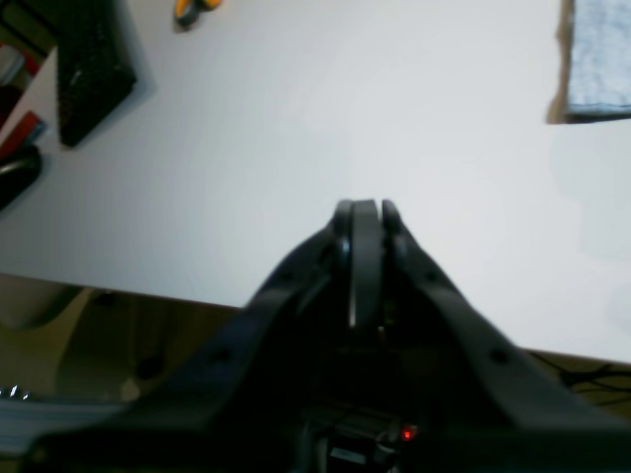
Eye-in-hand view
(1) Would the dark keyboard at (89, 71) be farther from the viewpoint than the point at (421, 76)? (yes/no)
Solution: yes
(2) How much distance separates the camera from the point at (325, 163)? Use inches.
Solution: 10.8 inches
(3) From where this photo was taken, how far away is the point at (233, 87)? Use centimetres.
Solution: 38.7 centimetres
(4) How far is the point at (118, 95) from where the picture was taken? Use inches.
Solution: 20.2 inches
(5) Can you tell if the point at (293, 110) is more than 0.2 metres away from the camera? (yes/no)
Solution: yes
